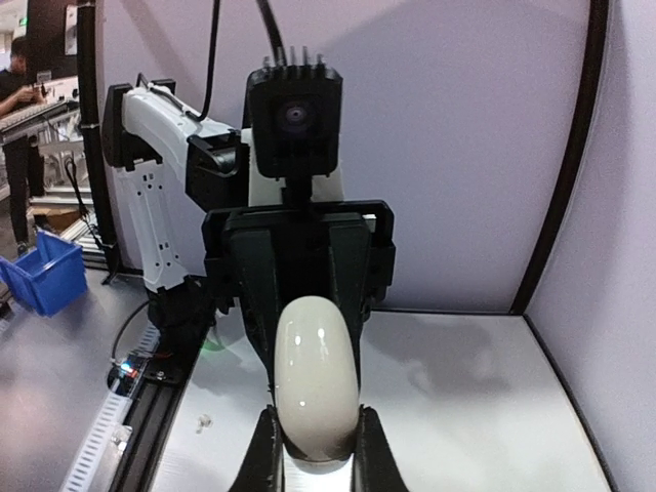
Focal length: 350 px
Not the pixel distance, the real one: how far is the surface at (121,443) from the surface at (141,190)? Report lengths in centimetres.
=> ~37.4 cm
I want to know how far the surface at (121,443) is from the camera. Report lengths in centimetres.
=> ~40.6 cm
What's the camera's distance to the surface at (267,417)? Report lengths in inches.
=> ~3.3 in
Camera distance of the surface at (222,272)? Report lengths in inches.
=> ~7.2 in
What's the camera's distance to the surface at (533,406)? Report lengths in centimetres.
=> ~51.4 cm
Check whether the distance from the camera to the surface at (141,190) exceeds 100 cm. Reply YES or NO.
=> NO
